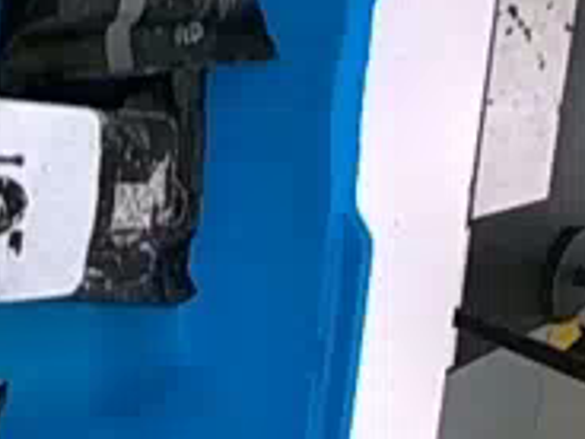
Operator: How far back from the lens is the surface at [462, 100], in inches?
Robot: ~15.3in
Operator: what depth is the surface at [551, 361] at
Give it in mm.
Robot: ~1549mm
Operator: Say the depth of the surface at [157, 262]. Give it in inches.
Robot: ~9.3in
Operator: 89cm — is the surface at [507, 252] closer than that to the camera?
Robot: nope
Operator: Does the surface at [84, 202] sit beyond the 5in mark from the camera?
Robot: yep
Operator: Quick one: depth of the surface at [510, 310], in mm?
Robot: ~2155mm
